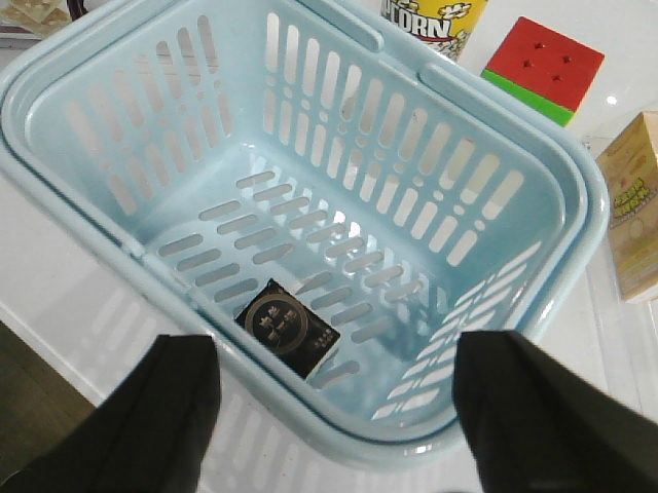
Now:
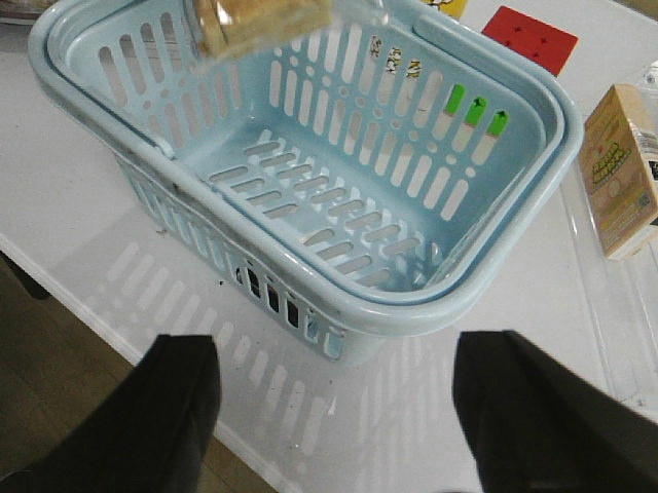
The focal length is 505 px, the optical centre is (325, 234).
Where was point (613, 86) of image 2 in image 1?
[641, 113]
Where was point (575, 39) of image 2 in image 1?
[601, 56]
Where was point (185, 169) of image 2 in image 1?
[155, 274]
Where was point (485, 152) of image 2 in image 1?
[497, 208]
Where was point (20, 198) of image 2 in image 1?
out of view
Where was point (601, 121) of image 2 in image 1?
[626, 151]
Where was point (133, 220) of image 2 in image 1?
hidden
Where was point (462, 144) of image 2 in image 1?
[471, 197]
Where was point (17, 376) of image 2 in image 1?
[23, 368]
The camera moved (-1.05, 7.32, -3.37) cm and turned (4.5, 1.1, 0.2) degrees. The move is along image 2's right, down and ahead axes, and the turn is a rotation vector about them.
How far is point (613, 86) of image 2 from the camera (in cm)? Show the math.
Same point in image 1: (641, 113)
Lens distortion: small
With the camera's turn undone = (641, 113) rotated by (-4.5, -1.1, -0.2) degrees = (623, 154)
Shift in y = 154 - 86 = 68 px
Pixels from centre = 154 - 234 = -80 px
Depth = (focal length · move down - pixels from centre · move ahead) / shift = (505 · 7.32 - (-80) · (-3.37)) / 68 = (3696.6 - 269.6) / 68 = 3427 / 68 = 50.4 cm
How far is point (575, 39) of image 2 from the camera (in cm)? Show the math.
Same point in image 1: (601, 56)
Lens distortion: small
With the camera's turn undone = (601, 56) rotated by (-4.5, -1.1, -0.2) degrees = (582, 100)
Shift in y = 100 - 39 = 61 px
Pixels from centre = 100 - 234 = -134 px
Depth = (focal length · move down - pixels from centre · move ahead) / shift = (505 · 7.32 - (-134) · (-3.37)) / 61 = (3696.6 - 451.58) / 61 = 3245.02 / 61 = 53.2 cm
